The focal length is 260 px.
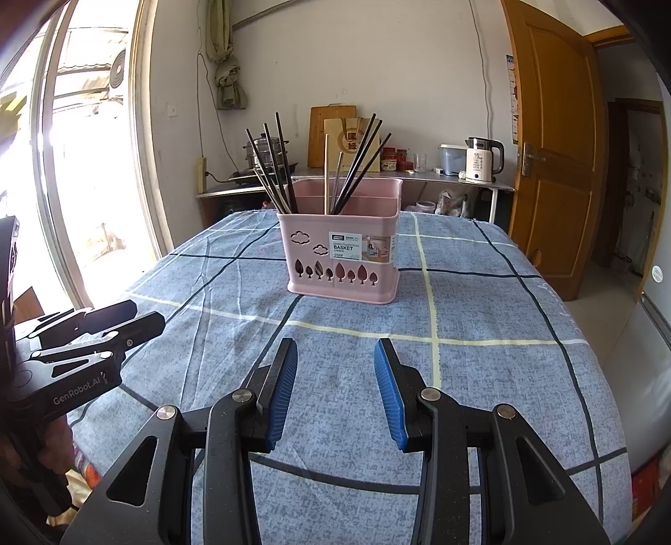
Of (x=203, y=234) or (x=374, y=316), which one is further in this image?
(x=203, y=234)

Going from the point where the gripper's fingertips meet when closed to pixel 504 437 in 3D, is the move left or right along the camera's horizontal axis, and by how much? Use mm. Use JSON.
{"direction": "right", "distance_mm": 47}

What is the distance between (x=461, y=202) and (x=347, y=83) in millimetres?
1078

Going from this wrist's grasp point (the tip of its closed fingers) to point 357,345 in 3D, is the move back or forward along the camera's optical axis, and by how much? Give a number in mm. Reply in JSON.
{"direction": "forward", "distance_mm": 126}

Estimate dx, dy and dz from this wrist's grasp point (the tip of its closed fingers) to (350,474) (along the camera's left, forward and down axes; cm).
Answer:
(-1.1, 1.2, 9.6)

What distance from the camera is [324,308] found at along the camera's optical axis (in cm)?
31.1

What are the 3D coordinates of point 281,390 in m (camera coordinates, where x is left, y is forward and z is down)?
(0.018, 0.084, 0.038)

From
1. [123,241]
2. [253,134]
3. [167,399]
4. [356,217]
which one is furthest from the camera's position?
[123,241]

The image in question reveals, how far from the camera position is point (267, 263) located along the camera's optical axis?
0.430m

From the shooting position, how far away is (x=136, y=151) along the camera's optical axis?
3.215ft

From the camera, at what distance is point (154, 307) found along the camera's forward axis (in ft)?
1.071

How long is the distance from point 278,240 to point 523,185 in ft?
4.197

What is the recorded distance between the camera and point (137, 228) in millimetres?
1258

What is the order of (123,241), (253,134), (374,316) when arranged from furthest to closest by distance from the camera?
(123,241) > (253,134) > (374,316)

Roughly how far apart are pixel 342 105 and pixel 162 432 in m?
1.816

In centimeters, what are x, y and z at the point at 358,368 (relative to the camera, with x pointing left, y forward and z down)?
(-2.3, 22.9, 8.1)

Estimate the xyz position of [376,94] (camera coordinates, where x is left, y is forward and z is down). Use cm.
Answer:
(-27.7, 132.8, -120.0)

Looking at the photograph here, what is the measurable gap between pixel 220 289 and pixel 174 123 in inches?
55.47

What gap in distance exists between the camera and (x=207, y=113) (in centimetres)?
129.5

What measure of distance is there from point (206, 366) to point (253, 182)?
1337 millimetres

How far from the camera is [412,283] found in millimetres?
349

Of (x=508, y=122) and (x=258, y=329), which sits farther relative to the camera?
(x=508, y=122)

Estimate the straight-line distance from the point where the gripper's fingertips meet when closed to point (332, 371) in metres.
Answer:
0.109

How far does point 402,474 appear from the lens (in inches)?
5.34

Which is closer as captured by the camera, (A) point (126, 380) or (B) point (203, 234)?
(A) point (126, 380)

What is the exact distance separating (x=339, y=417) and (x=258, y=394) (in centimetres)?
13.2

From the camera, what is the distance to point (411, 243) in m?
0.472
